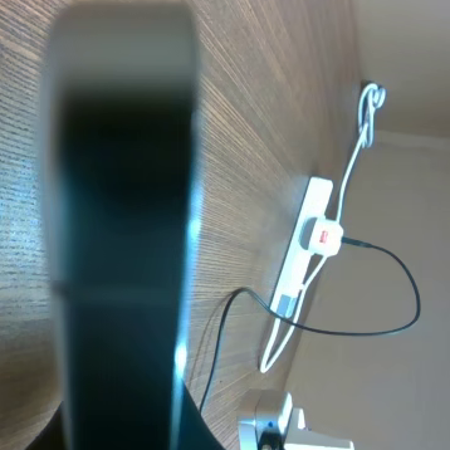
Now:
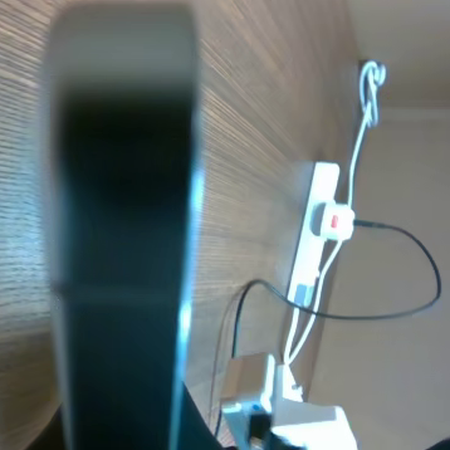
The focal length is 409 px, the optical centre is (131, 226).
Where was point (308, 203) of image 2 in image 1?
[299, 216]
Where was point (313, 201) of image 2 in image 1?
[305, 215]
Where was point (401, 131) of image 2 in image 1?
[394, 155]
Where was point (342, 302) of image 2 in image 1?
[321, 316]
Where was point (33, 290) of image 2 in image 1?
[31, 277]
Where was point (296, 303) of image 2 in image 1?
[277, 313]
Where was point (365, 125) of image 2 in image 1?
[359, 145]
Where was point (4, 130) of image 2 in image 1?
[20, 110]
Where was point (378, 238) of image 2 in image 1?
[364, 257]
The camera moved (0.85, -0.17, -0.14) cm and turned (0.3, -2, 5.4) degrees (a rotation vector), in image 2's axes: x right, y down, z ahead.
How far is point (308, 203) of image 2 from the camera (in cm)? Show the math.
Same point in image 1: (299, 216)
Lens distortion: small
Corrected for the turn = (299, 216) rotated by (-0.3, 2, -5.4) degrees = (314, 201)
Shift in x = 314 - 308 = 6 px, too small to triangulate
Depth by eye ≈ 56.2 cm
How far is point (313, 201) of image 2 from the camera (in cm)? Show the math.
Same point in image 1: (305, 215)
Lens distortion: small
Corrected for the turn = (305, 215) rotated by (-0.3, 2, -5.4) degrees = (320, 200)
Shift in x = 320 - 313 = 7 px, too small to triangulate
Depth by eye ≈ 56.1 cm
